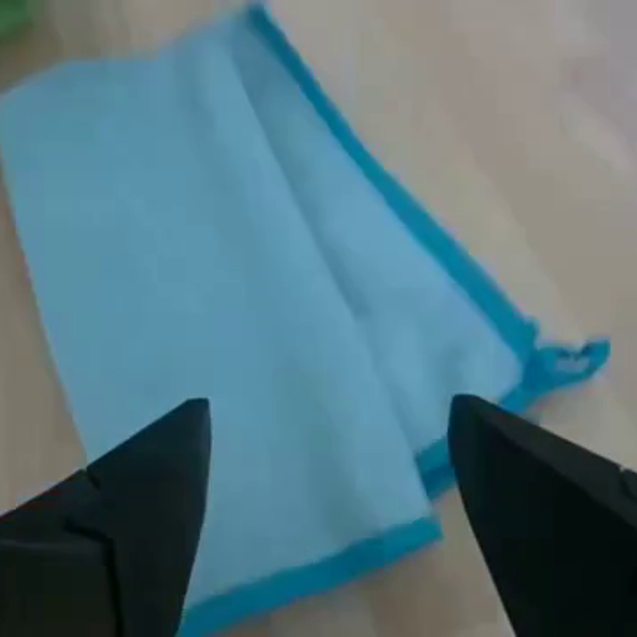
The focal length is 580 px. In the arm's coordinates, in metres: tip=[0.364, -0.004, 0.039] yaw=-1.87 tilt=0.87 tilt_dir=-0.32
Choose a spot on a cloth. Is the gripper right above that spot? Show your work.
Cloth: pixel (253, 280)
Where the gripper would land: (308, 483)
Offset right in the image ≈ -0.016 m
Offset up in the image ≈ 0.064 m
Image right, in the arm's axes = (cos(yaw), sin(yaw)) = (cos(-1.87), sin(-1.87)) = (-0.295, -0.956)
Image up, in the arm's axes = (-sin(yaw), cos(yaw)) = (0.956, -0.295)
Move = offset right * image right + offset up * image up = -0.016 * (-0.295, -0.956) + 0.064 * (0.956, -0.295) = (0.066, -0.004) m
Target = tip + move = (0.364, -0.004) + (0.066, -0.004) = (0.430, -0.008) m
Length of the move = sqrt(0.066^2 + (-0.004)^2) = 0.066 m
Lined up (within 0.02 m)? 0.066 >= 0.02, so no
